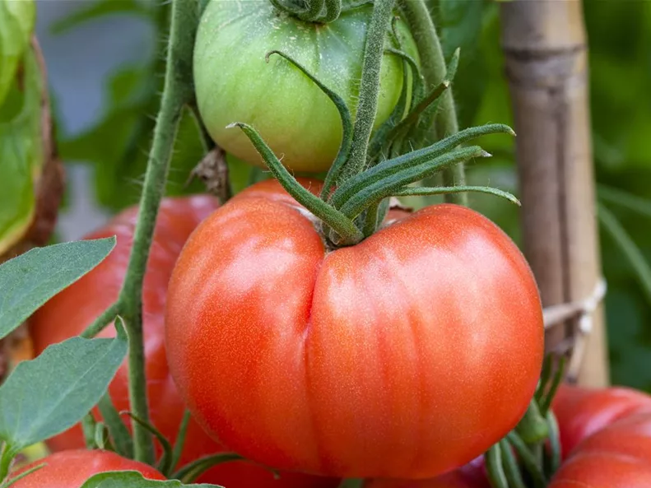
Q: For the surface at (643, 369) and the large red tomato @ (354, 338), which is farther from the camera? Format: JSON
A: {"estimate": "surface at (643, 369)"}
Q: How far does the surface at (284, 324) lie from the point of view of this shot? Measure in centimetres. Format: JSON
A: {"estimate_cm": 30.5}
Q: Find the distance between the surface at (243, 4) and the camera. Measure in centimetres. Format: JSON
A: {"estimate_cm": 33.4}
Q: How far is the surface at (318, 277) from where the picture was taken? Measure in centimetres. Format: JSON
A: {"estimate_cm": 30.8}
